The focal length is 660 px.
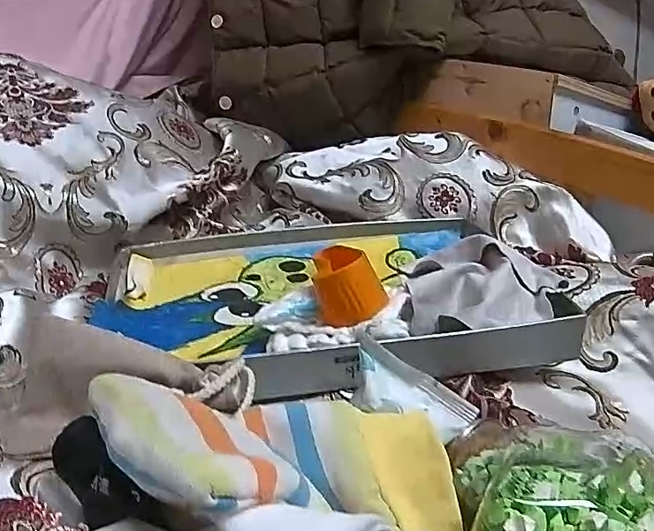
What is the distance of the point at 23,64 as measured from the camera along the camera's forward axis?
80.1 cm

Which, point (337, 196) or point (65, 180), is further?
point (337, 196)

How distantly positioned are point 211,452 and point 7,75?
69.7 cm

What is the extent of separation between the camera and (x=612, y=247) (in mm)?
653

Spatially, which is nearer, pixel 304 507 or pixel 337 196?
pixel 304 507

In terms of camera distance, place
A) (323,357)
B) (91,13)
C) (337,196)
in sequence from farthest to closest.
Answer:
(91,13), (337,196), (323,357)

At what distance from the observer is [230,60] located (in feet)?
3.265

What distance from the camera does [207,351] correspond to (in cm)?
50.7

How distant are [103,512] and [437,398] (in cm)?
19.6

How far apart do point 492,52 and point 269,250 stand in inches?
18.84

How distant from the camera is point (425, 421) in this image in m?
0.330

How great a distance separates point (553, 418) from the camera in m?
0.450

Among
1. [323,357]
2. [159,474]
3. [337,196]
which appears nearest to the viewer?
[159,474]

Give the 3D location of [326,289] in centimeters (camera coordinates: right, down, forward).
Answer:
(0.0, 1.7, 47.1)

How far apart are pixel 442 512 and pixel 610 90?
31.37 inches

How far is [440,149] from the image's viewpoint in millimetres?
786

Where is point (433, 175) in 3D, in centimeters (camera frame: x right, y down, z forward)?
(12.6, -10.8, 76.7)

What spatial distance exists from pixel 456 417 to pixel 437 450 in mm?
57

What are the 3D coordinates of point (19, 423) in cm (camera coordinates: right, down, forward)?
(-19.4, 9.7, 37.7)

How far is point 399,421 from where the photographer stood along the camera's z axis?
0.331 m

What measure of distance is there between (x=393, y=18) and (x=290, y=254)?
1.293 feet

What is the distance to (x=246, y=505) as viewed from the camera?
24.0cm

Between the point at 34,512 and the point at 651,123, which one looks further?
the point at 651,123
